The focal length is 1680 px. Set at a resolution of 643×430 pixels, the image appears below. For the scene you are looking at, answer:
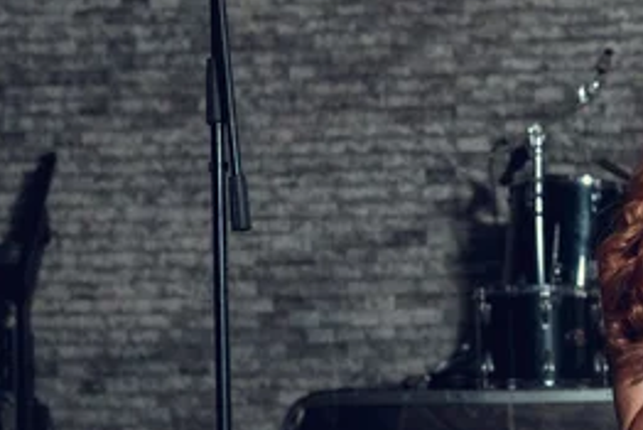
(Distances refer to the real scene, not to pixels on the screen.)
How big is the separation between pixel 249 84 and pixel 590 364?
2.51 m

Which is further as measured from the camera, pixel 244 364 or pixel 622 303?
pixel 244 364

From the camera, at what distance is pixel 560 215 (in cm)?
676

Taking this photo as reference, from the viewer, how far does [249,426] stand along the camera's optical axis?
810 cm

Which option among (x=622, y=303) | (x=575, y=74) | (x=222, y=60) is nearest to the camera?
(x=622, y=303)

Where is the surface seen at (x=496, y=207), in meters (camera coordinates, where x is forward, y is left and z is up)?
(8.02, -0.84, 0.04)

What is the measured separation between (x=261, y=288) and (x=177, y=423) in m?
0.76

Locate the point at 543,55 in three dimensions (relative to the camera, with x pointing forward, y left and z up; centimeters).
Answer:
(803, -107, 77)

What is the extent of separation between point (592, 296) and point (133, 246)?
2.57m

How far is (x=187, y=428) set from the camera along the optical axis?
8.15 meters

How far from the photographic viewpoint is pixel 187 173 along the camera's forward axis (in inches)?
324

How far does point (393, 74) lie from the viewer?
320 inches

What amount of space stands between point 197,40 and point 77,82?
0.63m

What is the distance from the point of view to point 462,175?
8052mm

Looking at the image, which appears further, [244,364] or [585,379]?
[244,364]

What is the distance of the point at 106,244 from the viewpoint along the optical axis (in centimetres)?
824

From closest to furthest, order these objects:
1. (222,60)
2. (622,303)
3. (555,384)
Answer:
(622,303) < (222,60) < (555,384)

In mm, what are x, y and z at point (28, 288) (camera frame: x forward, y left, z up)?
(7658, 1323, -332)

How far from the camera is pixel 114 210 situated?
8259mm

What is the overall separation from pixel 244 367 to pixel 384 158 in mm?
1212

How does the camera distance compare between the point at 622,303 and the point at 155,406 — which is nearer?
the point at 622,303

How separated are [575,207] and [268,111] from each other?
6.59 ft

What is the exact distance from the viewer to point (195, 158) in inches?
324
